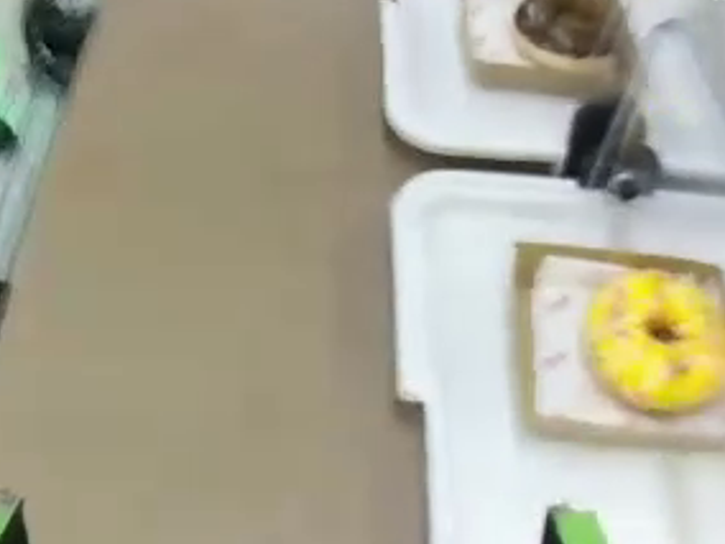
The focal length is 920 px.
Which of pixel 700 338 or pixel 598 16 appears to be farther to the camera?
pixel 598 16

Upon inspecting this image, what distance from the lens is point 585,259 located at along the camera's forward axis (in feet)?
1.908

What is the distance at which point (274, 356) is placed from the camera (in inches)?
21.28

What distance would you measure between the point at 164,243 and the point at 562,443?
0.278m

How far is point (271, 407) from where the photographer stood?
1.698ft

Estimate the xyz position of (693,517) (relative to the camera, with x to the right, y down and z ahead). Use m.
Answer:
(0.188, 0.135, 0.487)

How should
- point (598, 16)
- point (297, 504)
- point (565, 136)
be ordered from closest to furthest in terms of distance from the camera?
point (297, 504)
point (565, 136)
point (598, 16)

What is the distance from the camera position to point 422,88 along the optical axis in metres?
0.701

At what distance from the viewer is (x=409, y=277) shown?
0.560 m

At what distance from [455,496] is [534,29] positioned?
0.421m

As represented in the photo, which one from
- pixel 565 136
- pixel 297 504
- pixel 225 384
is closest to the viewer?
pixel 297 504

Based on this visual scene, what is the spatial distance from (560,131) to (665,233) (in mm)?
114

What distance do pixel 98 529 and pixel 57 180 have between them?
0.270 metres

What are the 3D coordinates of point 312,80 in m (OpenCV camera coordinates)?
(-0.037, -0.149, 0.712)

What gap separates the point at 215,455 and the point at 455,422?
0.134 metres

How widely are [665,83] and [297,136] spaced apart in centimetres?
30.0

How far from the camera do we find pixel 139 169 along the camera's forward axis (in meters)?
0.633

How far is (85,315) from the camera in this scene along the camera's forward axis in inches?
21.52

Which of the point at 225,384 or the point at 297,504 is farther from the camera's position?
the point at 225,384

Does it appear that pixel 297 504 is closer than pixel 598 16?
Yes

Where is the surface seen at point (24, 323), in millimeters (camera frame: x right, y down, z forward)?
(-205, 31, 538)

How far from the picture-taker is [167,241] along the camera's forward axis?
59.2cm

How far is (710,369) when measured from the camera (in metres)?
0.516
